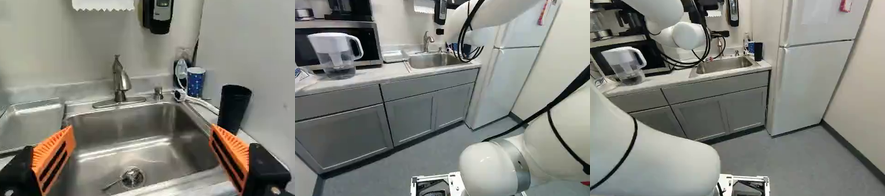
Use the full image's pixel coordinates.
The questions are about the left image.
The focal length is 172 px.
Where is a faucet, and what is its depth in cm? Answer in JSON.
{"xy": [120, 83], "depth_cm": 58.9}
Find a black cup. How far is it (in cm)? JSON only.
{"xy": [235, 108], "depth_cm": 56.8}
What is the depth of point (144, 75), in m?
0.936
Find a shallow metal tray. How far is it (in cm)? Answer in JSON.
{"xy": [22, 128], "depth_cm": 67.7}
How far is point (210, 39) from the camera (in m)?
0.779
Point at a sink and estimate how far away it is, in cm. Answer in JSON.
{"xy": [127, 180], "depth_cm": 69.9}
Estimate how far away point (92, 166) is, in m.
0.746
